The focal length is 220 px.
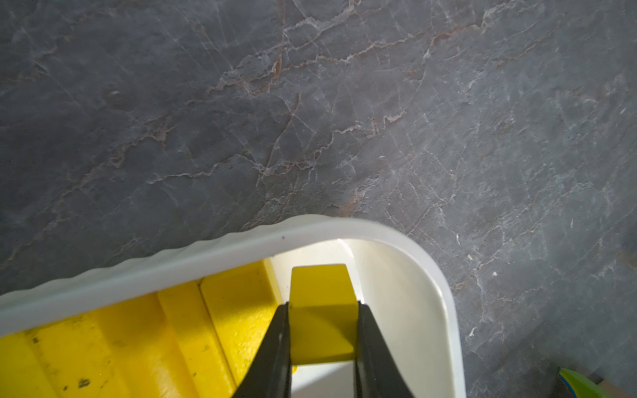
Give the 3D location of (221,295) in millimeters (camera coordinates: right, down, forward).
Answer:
(-44, 42, 98)

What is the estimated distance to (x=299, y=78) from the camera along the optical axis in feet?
0.41

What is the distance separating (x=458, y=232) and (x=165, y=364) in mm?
187

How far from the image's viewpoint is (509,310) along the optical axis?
0.18 meters

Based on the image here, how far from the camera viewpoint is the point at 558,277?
0.19 metres

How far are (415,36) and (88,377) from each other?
9.42 inches

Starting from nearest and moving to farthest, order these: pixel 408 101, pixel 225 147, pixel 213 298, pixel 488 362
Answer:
pixel 213 298 < pixel 225 147 < pixel 408 101 < pixel 488 362

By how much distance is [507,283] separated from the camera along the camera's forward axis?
0.18 metres

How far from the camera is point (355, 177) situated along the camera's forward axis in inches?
5.47

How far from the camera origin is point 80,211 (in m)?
0.11

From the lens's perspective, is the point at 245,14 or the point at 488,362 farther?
the point at 488,362

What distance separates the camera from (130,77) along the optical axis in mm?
107

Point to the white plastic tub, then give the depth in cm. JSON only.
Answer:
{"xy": [241, 247], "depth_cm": 6.4}

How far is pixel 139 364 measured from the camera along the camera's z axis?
101mm

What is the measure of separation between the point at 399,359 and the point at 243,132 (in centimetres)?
15.1

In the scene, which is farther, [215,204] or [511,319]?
[511,319]

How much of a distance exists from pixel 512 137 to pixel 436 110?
0.227 ft

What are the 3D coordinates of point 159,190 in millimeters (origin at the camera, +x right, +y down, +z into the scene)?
(-84, -2, 115)
